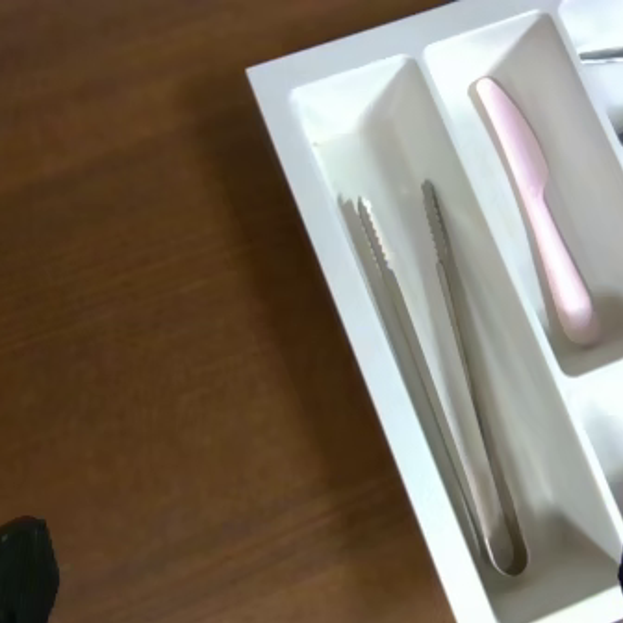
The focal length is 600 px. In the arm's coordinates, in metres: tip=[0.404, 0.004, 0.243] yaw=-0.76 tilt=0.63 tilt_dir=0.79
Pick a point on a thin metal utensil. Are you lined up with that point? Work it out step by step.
Thin metal utensil: at (483, 490)
Spot straight below the gripper: (334, 469)
Offset right in the image: about 0.084 m
Offset up in the image: about -0.011 m
Image right, in the arm's axes = (cos(yaw), sin(yaw)) = (cos(-0.76), sin(-0.76)) = (0.725, -0.689)
Image up, in the arm's axes = (-sin(yaw), cos(yaw)) = (0.689, 0.725)
Move = offset right * image right + offset up * image up = 0.084 * (0.725, -0.689) + (-0.011) * (0.689, 0.725) = (0.053, -0.066) m
New position = tip + move = (0.404, 0.004) + (0.053, -0.066) = (0.457, -0.062) m
Length of the move = sqrt(0.053^2 + (-0.066)^2) = 0.085 m
Lined up (within 0.02 m)? 0.085 >= 0.02, so no
